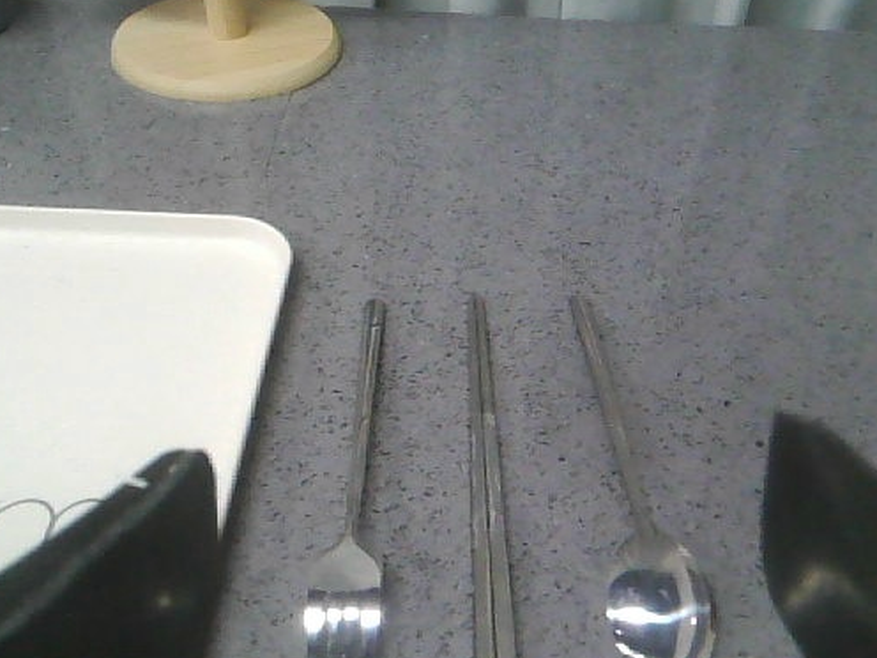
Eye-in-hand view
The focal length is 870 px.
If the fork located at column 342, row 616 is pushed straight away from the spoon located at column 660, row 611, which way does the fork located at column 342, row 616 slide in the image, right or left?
left
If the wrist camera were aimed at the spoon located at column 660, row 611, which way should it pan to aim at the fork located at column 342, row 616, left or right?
left
